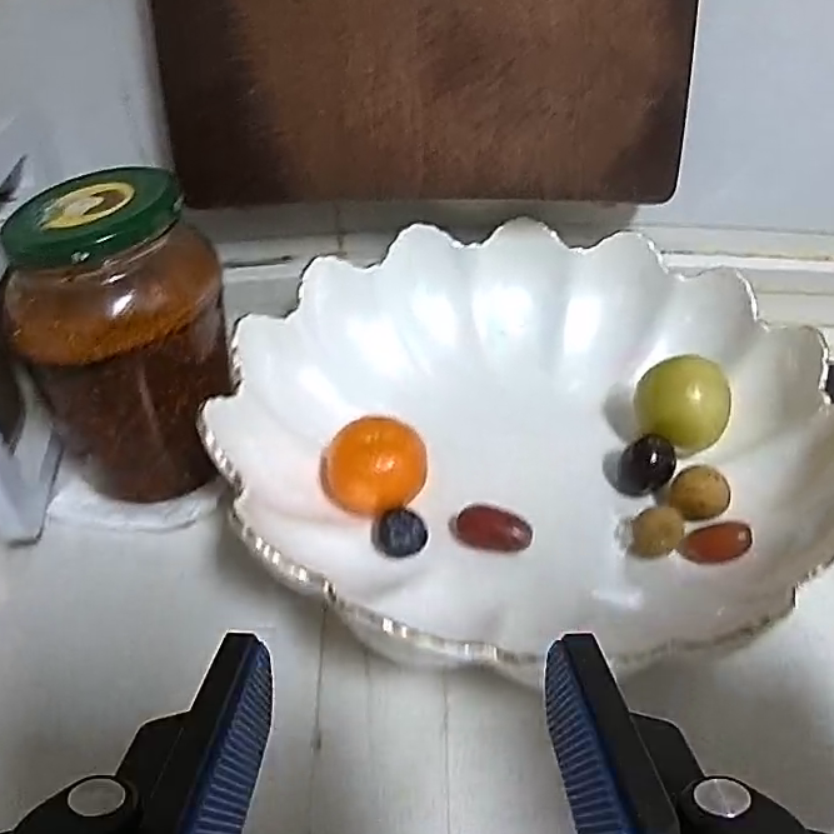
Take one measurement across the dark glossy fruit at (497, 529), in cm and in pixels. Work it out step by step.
Physical span ≈ 3.5 cm
Edge pixels: (451, 520), (532, 536)
Apparent span = sqrt((532 - 451)^2 + (536 - 520)^2) = 83 px
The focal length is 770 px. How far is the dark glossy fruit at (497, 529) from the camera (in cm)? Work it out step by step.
Depth = focal length * physical span / apparent span = 770 * 3.5 / 83 = 32.5 cm
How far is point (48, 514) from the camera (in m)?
0.360
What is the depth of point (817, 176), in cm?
40.2
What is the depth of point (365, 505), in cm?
33.0
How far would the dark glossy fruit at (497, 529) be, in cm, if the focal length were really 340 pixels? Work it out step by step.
Depth = focal length * physical span / apparent span = 340 * 3.5 / 83 = 14.3 cm
